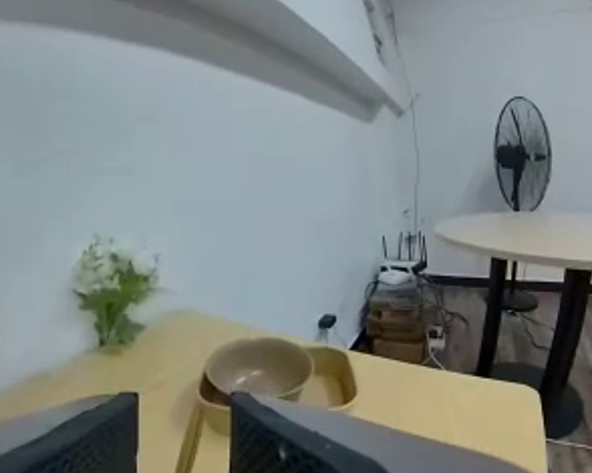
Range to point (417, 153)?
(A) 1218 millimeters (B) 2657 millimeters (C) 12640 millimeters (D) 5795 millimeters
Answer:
B
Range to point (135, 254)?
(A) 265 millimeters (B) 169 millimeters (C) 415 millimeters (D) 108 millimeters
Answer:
C
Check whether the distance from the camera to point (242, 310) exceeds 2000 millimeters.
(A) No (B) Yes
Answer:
A
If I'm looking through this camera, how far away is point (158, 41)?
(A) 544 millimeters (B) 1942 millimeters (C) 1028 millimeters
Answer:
A
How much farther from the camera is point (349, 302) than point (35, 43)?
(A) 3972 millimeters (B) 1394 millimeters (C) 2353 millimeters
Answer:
B
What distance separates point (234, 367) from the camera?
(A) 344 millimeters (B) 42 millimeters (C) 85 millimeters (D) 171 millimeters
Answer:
A
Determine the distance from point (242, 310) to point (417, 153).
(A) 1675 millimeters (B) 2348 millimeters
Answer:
B
